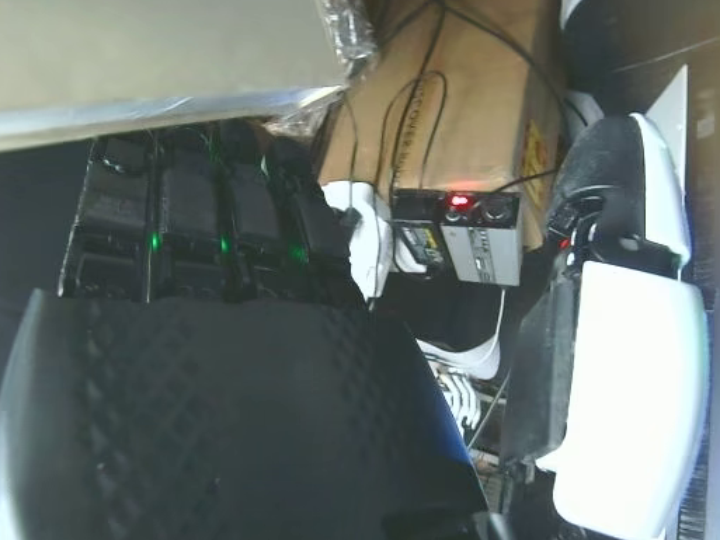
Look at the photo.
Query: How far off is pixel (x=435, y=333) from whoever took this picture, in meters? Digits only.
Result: 0.877
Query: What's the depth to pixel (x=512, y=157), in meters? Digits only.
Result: 0.586
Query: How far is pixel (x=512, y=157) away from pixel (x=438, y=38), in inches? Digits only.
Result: 9.6
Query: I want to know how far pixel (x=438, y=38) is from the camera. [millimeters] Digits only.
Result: 699
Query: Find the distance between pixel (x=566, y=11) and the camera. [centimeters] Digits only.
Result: 62.0
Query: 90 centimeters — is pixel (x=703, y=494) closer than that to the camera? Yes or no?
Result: yes
